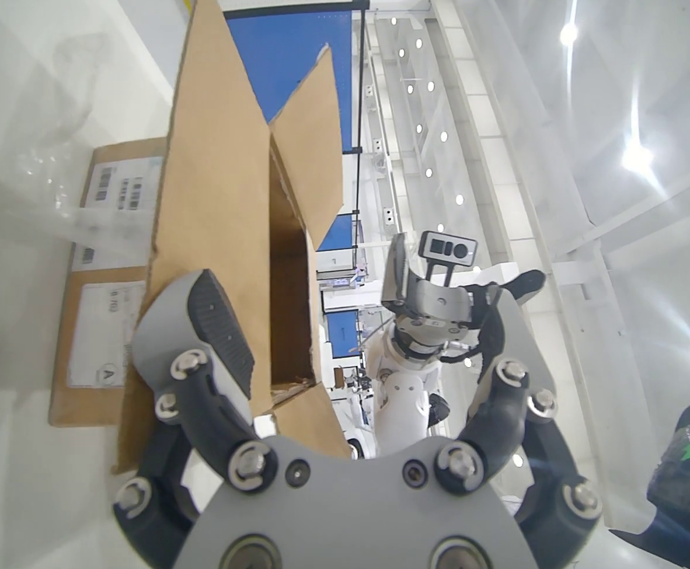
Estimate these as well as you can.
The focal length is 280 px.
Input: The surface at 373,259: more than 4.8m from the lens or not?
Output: yes
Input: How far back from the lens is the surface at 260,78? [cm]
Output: 221.3cm
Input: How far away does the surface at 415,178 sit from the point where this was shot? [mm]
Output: 8089mm
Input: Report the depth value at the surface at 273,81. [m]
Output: 2.250m
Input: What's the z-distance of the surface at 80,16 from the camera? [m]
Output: 0.224m
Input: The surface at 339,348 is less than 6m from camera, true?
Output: no
